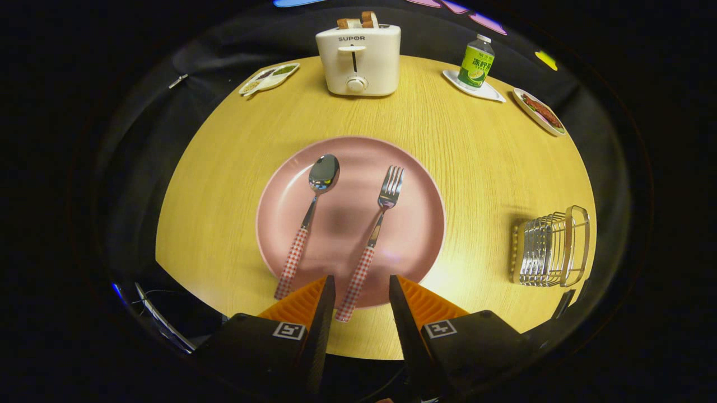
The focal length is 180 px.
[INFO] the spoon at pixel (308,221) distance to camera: 20 centimeters
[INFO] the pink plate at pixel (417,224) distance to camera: 19 centimeters
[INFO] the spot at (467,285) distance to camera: 18 centimeters
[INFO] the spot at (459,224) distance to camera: 20 centimeters
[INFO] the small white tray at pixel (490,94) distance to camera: 27 centimeters
